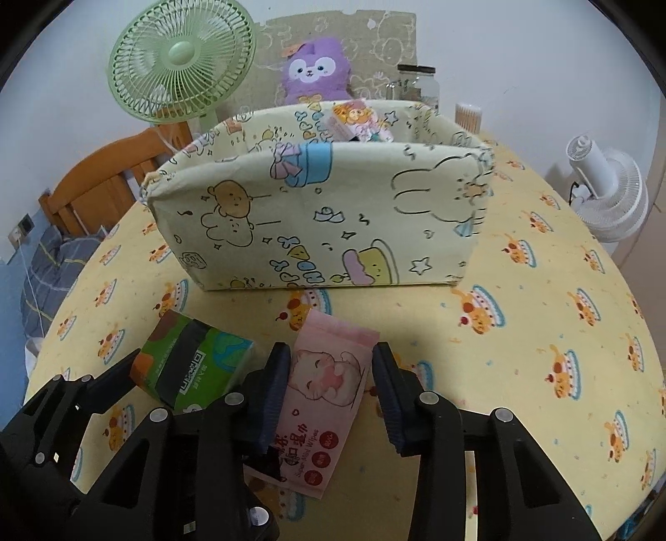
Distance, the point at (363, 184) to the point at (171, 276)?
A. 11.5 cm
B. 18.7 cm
B
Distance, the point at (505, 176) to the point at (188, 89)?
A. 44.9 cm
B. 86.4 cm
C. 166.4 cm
A
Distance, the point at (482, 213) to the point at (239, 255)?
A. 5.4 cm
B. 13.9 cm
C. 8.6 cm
B
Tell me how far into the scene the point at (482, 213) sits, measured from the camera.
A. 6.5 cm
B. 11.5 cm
B
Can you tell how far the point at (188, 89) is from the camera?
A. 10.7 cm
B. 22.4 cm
B
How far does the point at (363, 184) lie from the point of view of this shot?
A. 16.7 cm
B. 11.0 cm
B
